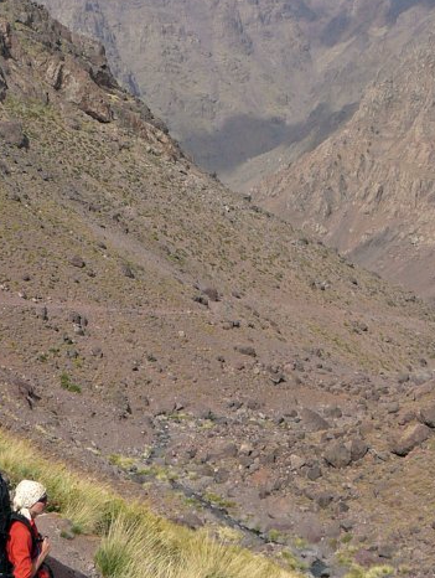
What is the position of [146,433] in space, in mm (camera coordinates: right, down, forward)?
(-2999, 6129, 32592)

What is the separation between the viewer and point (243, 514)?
77.3 feet

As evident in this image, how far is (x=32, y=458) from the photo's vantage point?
13.3 metres

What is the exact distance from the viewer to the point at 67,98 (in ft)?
217

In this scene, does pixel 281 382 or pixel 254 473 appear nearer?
pixel 254 473

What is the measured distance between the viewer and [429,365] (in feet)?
186

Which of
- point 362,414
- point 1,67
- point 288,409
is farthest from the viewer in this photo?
point 1,67

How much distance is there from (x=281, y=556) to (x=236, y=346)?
79.9 feet

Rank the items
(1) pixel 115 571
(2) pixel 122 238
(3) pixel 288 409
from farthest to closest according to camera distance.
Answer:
1. (2) pixel 122 238
2. (3) pixel 288 409
3. (1) pixel 115 571

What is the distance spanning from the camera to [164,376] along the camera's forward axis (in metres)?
38.7

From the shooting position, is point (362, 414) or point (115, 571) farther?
point (362, 414)

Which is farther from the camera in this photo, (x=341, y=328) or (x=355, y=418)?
(x=341, y=328)

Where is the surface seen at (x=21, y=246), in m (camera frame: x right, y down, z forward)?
(-11.36, -2.48, 44.43)

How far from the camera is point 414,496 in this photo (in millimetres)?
21939

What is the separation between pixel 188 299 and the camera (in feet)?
158

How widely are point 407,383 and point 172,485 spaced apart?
19.8 metres

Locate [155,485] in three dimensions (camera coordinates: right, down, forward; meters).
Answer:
(-2.04, 6.46, 25.23)

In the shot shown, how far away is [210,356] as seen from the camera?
4187 cm

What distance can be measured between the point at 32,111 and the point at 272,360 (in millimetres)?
31381

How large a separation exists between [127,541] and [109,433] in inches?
919

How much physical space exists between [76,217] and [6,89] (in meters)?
17.1

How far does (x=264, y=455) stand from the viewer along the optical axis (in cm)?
2746

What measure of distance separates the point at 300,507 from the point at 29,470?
44.4 feet
